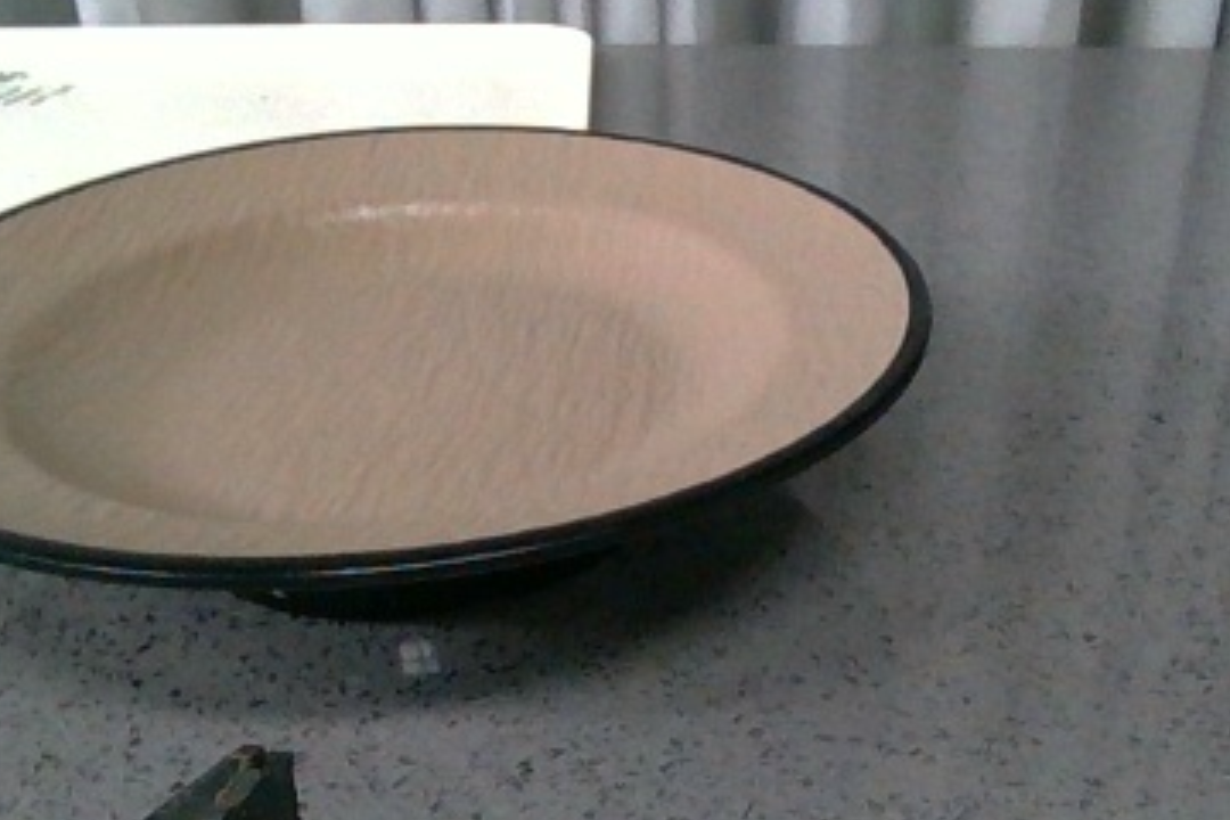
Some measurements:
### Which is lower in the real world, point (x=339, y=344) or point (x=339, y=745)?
The one that's lower is point (x=339, y=745).

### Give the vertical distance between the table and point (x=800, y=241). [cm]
Relative to the table, the height of point (x=800, y=241) is 4.5cm.

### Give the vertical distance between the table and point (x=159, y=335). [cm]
Point (x=159, y=335) is 3.0cm above the table.

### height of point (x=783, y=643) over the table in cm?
Relative to the table, the height of point (x=783, y=643) is 0.0cm.

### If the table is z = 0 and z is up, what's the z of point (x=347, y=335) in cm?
Measured up from the table, point (x=347, y=335) is at 2.2cm.

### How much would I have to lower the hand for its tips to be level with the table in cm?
To bring its tips level with the table, the hand must descend 9.0cm.

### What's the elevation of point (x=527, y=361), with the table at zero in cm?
Point (x=527, y=361) is 2.1cm above the table.

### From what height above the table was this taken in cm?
The camera is 16.0cm above the table.

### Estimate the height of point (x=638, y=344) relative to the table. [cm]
Relative to the table, the height of point (x=638, y=344) is 2.5cm.

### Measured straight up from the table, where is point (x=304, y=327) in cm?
Measured up from the table, point (x=304, y=327) is at 2.3cm.

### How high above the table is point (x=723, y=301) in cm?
Measured up from the table, point (x=723, y=301) is at 3.4cm.

